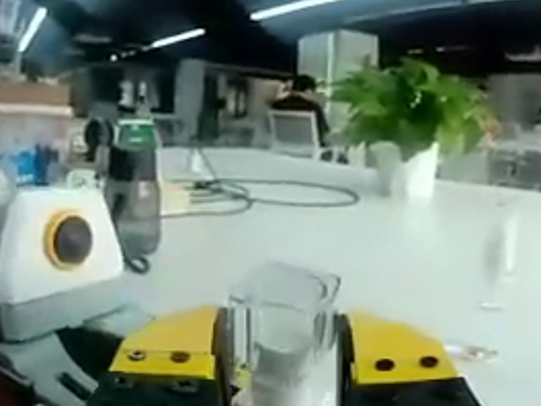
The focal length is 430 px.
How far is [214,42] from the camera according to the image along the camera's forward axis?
18.135 feet

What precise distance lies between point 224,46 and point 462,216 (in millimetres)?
5271

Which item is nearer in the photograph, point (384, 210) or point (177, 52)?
point (384, 210)

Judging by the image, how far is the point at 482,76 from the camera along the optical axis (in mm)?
4912

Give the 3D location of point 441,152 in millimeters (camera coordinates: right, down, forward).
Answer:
(373, -100, 899)

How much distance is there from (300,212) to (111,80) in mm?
5648

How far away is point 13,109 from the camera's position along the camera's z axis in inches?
38.52

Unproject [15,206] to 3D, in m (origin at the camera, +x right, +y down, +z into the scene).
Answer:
(-0.106, 0.007, 0.161)

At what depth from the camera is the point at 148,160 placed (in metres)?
0.518

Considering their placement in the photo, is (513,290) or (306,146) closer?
(513,290)

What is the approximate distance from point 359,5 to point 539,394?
516.5 centimetres

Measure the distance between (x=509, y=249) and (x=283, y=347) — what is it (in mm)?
242

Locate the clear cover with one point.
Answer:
[283, 329]

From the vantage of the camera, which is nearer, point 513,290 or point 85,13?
point 513,290

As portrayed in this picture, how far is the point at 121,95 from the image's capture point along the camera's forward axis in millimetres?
5757

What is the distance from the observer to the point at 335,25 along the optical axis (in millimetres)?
5257

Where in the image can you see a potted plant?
(412,111)

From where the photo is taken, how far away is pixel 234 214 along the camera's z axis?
786mm

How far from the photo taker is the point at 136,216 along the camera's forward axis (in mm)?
507

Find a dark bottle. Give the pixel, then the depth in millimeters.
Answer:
(132, 183), 498 millimeters
